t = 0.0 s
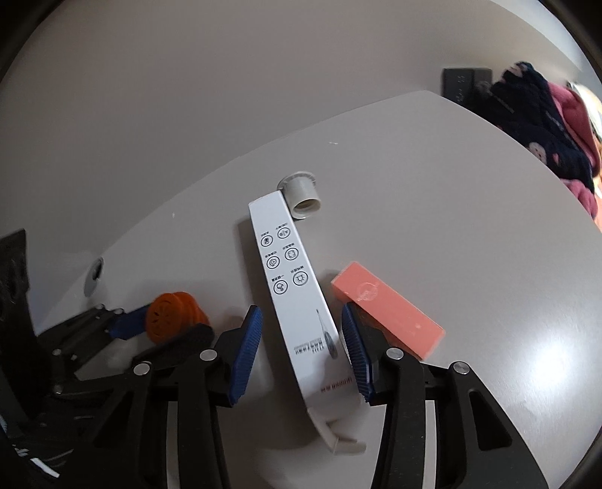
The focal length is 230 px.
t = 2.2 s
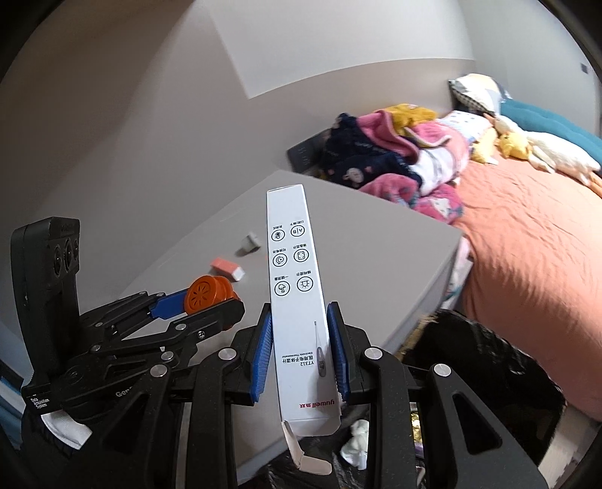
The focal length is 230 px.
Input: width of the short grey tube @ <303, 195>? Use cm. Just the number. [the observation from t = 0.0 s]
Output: 2.6
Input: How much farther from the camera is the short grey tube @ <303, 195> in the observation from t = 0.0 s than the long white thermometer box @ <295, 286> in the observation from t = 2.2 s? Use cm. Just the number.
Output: 4.6
